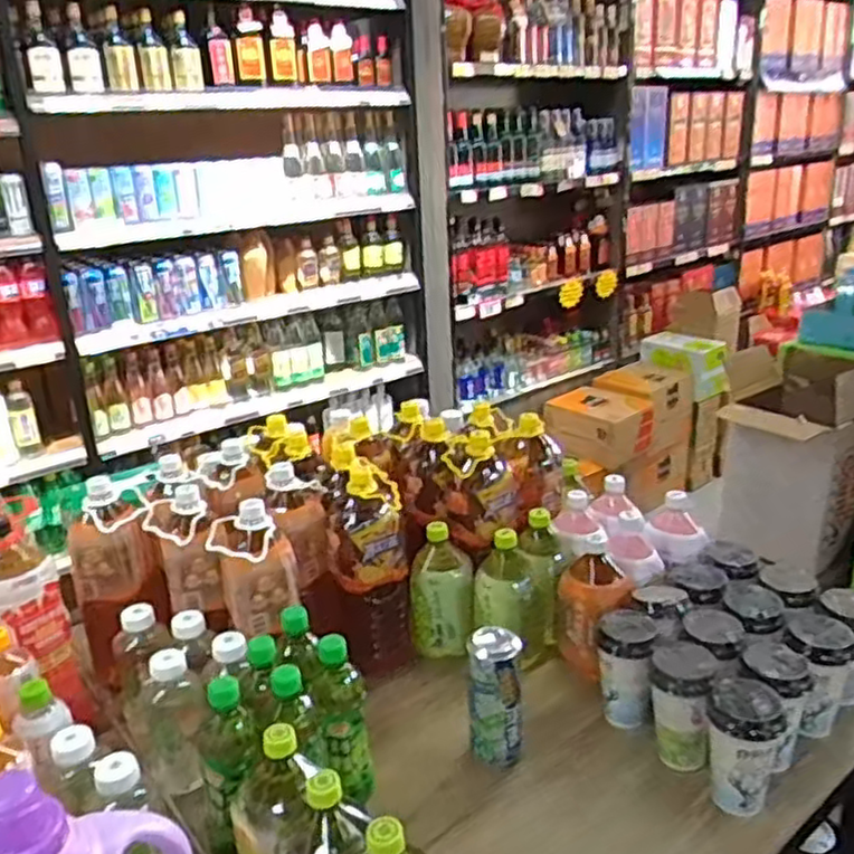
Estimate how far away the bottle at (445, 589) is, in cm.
120.9
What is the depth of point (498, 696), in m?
0.968
